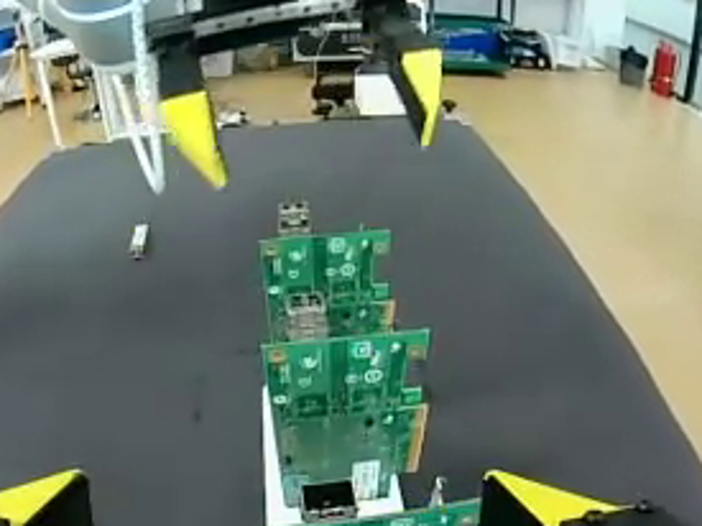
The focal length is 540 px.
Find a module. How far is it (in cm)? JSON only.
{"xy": [348, 399], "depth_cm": 22.7}
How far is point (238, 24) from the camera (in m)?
0.254
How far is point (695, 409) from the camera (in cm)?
116.8
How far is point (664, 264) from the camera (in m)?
1.688
